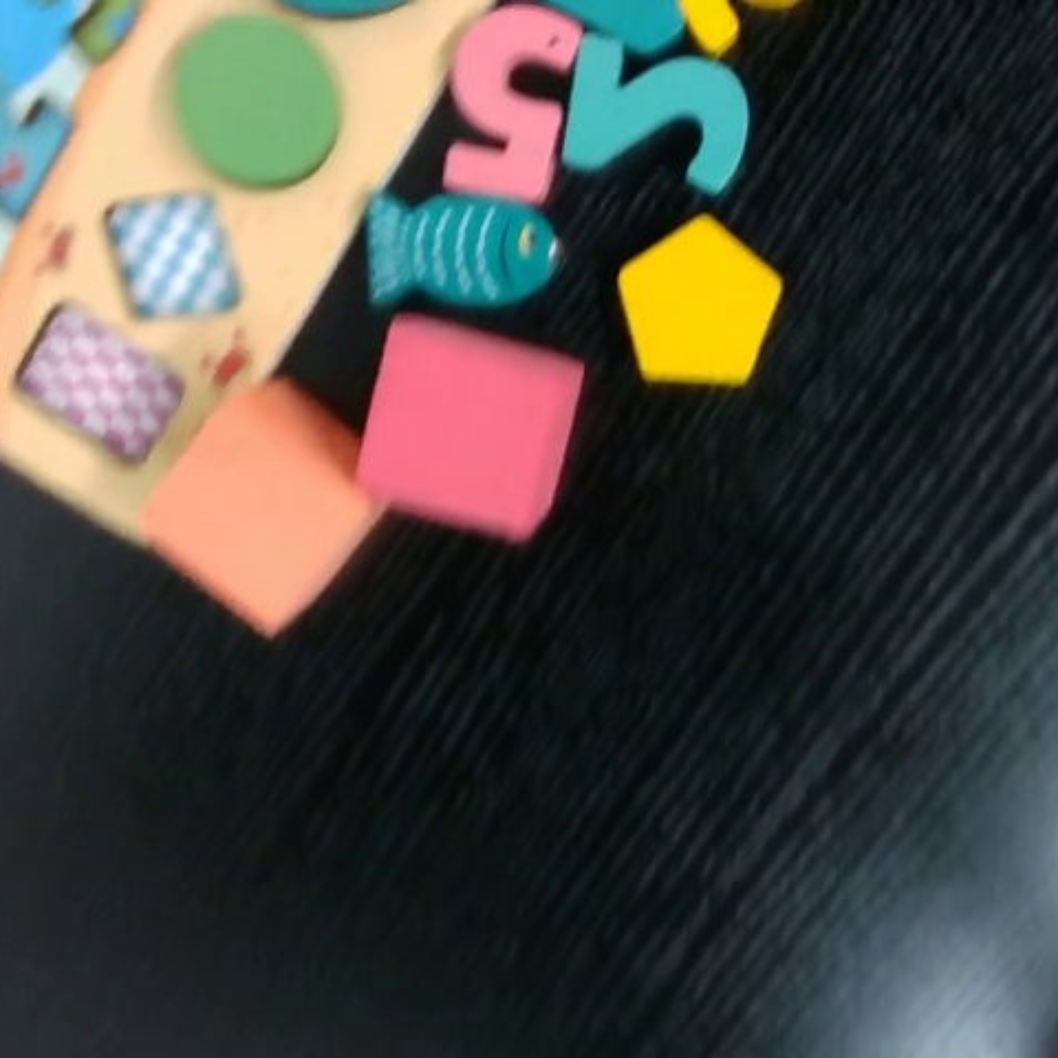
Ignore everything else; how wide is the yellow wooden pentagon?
approx. 3.2 cm
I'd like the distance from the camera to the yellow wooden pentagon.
approx. 27.3 cm
